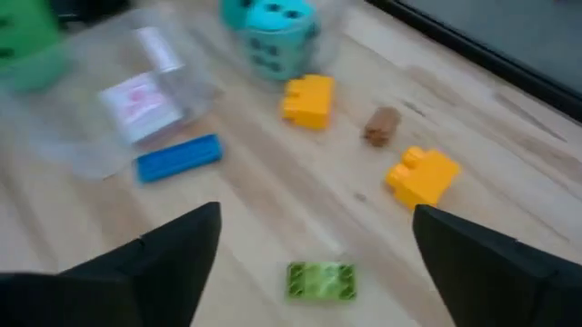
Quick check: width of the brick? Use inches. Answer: 1.3 in
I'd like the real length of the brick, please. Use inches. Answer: 2.5 in
